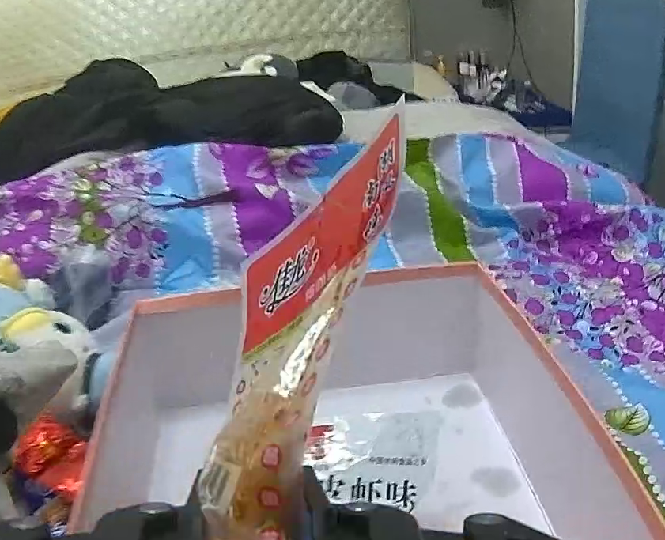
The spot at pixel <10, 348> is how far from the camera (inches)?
Roughly 18.2 in.
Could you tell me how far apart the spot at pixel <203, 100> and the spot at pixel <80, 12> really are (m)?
Roughly 1.087 m.
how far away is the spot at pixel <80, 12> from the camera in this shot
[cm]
Roughly 174.0 cm.
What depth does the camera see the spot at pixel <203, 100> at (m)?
Roughly 1.043 m.
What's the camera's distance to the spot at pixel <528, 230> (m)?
Roughly 0.801 m.
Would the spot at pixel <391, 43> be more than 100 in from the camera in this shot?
No.
